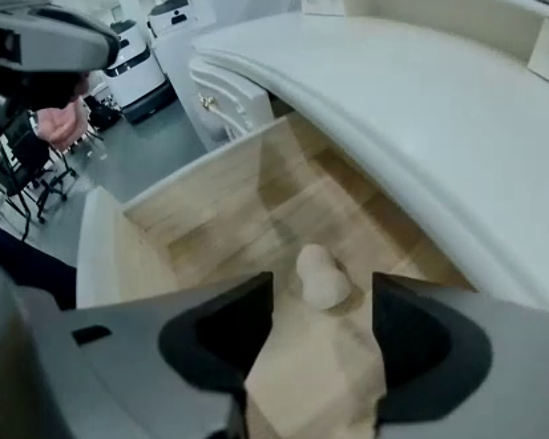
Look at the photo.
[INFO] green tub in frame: No
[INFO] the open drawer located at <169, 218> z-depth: 227 mm
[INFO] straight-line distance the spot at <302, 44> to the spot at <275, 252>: 257 mm
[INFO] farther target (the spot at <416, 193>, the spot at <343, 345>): The spot at <343, 345>
